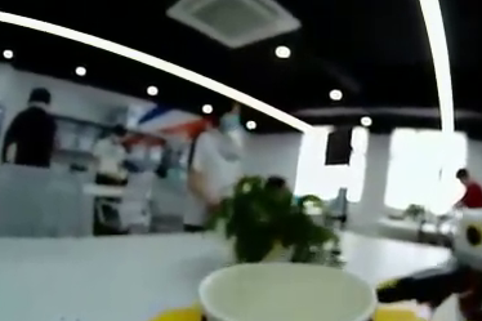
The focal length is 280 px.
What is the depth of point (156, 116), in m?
5.18
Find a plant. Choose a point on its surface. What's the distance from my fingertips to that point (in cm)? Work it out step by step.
Where the fingertips would meet: pixel (273, 296), depth ≈ 12.4 cm
Plant: pixel (260, 218), depth ≈ 70.5 cm
Forward = object depth - fingertip depth = 70.5 - 12.4 = 58.1 cm
Right of the fingertips ≈ -4.3 cm
Down from the fingertips ≈ 2.1 cm
Straight-line distance = sqrt(forward^2 + right^2 + down^2) = sqrt(58.1^2 + (-4.3)^2 + 2.1^2) = 58.3 cm
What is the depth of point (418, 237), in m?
2.83
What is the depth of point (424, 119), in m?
5.04
